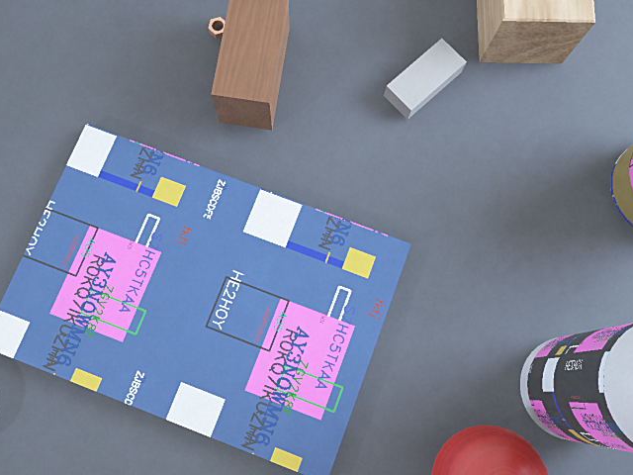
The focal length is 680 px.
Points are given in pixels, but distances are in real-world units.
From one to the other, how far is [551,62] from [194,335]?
0.329 metres

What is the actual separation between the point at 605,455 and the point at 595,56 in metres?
0.288

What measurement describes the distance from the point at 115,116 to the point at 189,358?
0.187m

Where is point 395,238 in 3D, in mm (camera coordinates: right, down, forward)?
(54, 1, 476)

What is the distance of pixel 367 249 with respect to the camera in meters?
0.473

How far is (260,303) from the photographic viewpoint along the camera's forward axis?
46.3 centimetres

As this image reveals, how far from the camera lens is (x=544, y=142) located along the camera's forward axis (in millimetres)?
505

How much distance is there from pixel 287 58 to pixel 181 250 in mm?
166

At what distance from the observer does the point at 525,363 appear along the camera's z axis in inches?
18.40

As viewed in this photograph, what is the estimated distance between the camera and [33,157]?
1.612ft

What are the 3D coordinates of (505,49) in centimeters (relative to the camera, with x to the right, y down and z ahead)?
(13.7, -13.5, 49.7)

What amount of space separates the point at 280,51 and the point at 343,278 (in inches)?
6.42

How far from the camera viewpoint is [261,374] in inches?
17.82

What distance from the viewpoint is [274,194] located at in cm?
47.9

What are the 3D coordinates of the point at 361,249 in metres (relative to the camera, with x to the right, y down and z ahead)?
(0.031, 0.009, 0.473)

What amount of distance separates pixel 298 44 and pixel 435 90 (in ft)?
0.359

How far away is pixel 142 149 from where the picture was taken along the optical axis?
0.484 meters

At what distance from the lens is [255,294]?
464 mm
